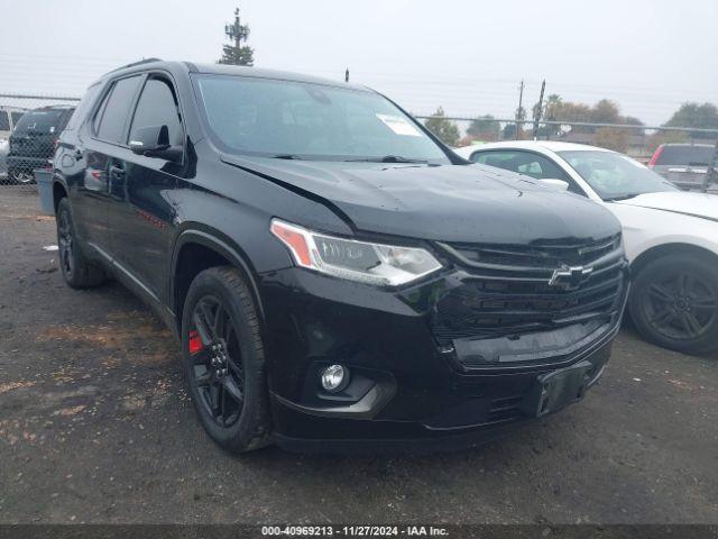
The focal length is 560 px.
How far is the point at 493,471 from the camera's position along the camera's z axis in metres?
2.51

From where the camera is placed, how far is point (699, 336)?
13.1ft

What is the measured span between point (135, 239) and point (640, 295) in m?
3.64

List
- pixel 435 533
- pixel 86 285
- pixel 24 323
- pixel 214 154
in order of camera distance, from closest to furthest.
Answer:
pixel 435 533
pixel 214 154
pixel 24 323
pixel 86 285

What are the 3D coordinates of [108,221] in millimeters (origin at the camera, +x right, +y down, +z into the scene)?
(-1630, -310, 3617)

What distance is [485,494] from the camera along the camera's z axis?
7.68ft

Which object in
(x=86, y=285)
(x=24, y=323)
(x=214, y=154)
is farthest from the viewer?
(x=86, y=285)

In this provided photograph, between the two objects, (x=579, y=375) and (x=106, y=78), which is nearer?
(x=579, y=375)

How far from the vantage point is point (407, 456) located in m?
2.59

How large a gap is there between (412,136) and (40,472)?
271cm

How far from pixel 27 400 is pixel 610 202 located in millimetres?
4290

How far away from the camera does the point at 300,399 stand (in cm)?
203

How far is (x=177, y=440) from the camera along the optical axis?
103 inches

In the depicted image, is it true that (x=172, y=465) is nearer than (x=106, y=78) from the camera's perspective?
Yes

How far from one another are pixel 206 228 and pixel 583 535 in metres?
1.96

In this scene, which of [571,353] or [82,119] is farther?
[82,119]

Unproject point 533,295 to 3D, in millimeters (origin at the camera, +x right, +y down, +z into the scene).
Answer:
(671, 101, 2139)

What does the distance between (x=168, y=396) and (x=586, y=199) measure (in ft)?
8.07

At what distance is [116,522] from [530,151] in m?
4.50

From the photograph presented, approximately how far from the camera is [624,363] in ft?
12.8

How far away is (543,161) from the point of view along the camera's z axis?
502cm

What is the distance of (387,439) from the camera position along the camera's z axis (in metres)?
2.08

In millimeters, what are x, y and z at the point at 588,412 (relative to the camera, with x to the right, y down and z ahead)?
(1285, 801, 3117)
